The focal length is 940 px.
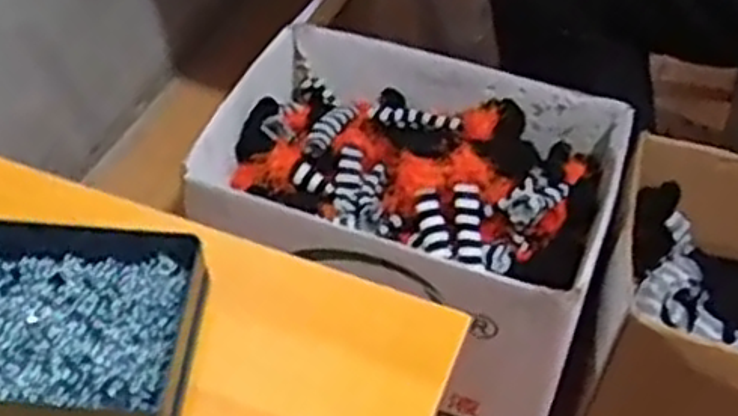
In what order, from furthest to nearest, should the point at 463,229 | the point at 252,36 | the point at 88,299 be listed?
the point at 252,36
the point at 463,229
the point at 88,299

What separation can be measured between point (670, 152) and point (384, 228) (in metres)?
0.316

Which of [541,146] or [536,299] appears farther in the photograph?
[541,146]

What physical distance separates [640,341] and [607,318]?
0.072 m

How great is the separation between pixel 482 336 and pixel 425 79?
30.9 centimetres

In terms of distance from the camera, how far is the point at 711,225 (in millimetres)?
1033

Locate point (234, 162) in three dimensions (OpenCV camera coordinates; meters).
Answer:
(-0.140, -0.048, 0.966)

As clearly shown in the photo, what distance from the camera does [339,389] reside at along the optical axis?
0.440 metres

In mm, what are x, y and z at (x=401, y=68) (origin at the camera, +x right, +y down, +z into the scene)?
(35, -152, 1025)

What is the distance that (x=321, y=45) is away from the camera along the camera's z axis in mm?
1050

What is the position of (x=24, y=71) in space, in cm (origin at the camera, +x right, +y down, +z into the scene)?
(-38.4, -15.2, 102.2)

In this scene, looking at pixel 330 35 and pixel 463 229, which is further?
pixel 330 35

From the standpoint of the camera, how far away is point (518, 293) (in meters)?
0.806

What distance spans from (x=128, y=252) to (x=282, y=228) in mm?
368

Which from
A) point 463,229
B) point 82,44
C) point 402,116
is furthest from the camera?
point 82,44

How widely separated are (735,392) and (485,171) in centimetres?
28.9

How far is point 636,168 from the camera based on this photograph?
38.38 inches

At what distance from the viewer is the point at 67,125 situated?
112.4cm

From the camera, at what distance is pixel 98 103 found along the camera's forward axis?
1.186m

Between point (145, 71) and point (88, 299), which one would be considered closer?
point (88, 299)

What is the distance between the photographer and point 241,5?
1.730 metres

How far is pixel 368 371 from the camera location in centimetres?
44.8

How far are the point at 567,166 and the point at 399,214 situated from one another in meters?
0.191
